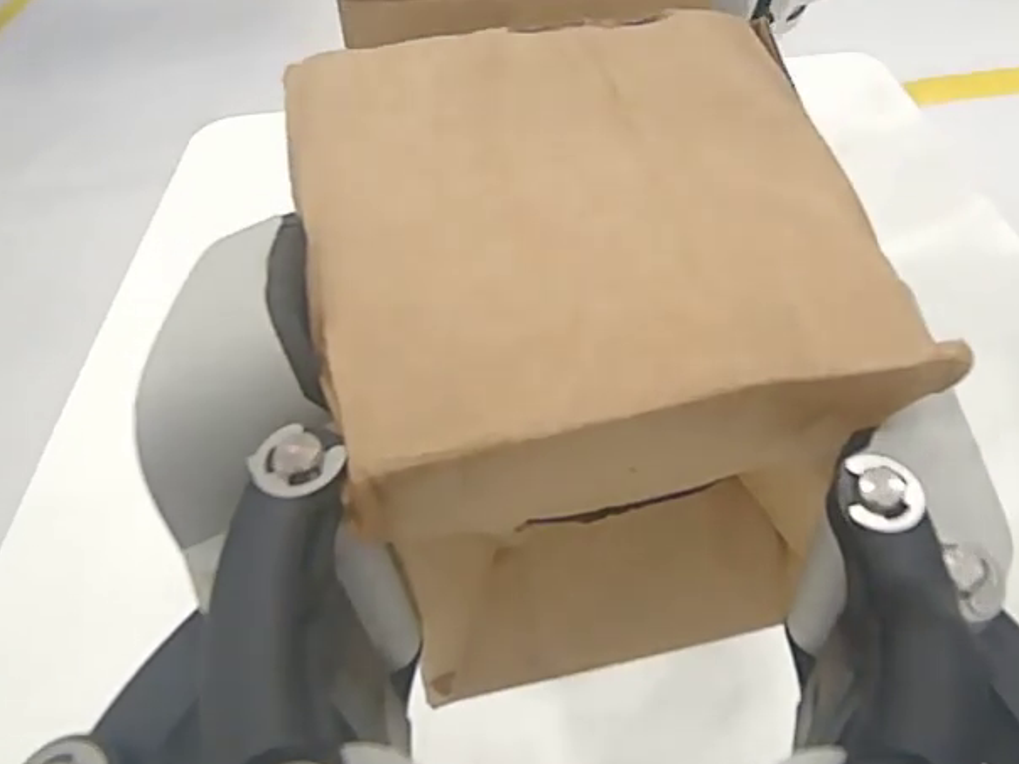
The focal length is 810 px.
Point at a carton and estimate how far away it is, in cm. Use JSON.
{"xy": [581, 263], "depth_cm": 9.5}
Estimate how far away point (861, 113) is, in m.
0.633
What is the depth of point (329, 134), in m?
0.109
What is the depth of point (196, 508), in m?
0.089
